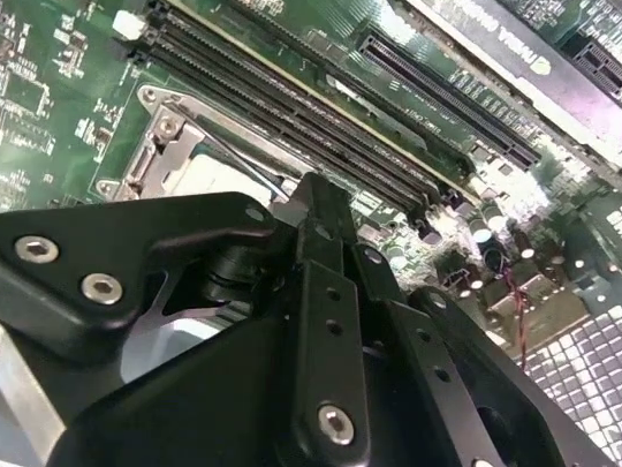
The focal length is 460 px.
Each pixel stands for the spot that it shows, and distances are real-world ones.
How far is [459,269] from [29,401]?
203mm

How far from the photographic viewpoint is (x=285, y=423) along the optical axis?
65 millimetres

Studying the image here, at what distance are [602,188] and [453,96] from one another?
93 mm

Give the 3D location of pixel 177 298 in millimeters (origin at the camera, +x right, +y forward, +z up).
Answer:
(-31, 105, -15)

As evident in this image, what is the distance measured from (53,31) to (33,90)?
0.029m

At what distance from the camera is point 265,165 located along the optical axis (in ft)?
0.667

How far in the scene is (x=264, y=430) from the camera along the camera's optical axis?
6.8 centimetres

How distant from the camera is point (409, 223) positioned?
21.1 centimetres

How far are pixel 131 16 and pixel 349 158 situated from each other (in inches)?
4.07

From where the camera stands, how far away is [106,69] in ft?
0.588

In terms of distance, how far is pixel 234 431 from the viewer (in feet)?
0.216

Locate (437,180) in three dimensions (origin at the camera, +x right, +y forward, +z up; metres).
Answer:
(0.056, 0.206, 0.024)

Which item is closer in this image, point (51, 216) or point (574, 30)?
point (51, 216)

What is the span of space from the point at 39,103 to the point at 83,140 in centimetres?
2.3

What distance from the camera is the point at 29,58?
0.577 ft

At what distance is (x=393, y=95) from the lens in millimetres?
186

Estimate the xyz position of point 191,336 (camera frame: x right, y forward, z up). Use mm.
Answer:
(-72, 275, -62)

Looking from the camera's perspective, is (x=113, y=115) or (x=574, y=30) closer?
(x=574, y=30)

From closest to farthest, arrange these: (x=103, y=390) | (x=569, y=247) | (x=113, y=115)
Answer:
(x=103, y=390) → (x=113, y=115) → (x=569, y=247)

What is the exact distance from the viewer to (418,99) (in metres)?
0.187

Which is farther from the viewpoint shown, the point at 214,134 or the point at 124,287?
the point at 214,134

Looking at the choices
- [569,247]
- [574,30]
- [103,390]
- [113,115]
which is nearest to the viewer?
[103,390]

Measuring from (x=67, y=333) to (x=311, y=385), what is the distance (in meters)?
0.038
